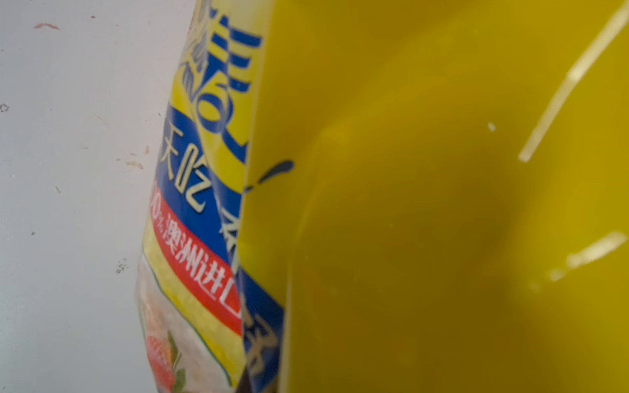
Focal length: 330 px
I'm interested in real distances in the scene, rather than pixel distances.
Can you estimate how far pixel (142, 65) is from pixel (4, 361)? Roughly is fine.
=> Approx. 18 cm.
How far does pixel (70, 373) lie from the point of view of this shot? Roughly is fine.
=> Approx. 18 cm.
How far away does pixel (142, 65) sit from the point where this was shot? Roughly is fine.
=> Approx. 21 cm.
